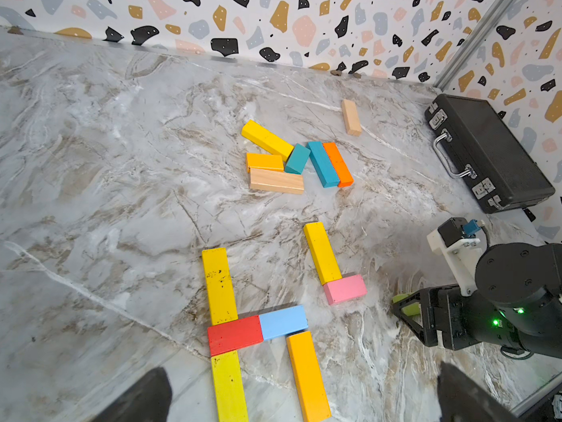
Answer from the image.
Give the lateral move that would center the gripper on the pink block at pixel (346, 289). Give it in meters. Answer in JSON. Positive means left. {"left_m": -0.063}
Which way is the short light-blue block at pixel (281, 322) from the gripper, left or right? Answer in JSON. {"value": "left"}
Project the fingertip-to-yellow block at pixel (313, 401) vector onto the approach axis: how long is it? Give it in meters. Answer in JSON. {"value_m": 0.128}
What distance along the pointing axis separates the jaws from the pink block at pixel (346, 289)? Give it in meters. Answer in JSON. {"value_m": 0.245}
